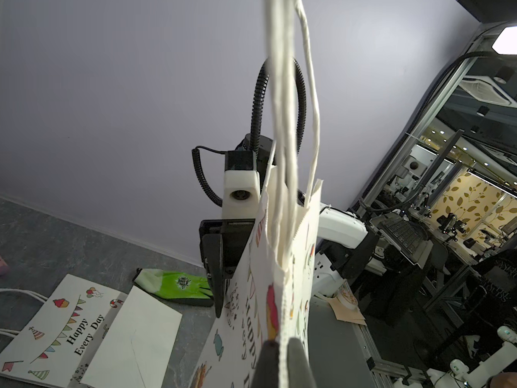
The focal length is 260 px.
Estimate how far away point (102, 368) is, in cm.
47.4
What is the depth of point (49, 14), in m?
0.557
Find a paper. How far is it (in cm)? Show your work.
Pixel: (128, 365)
Edge pixels: (108, 334), (168, 359)
Apparent span = √((168 − 108)² + (359 − 334)²) = 65 px
Real span ≈ 13.2 cm
Depth = focal length × real span / apparent span = 260 × 13.2 / 65 = 52.8 cm
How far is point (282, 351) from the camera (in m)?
0.079
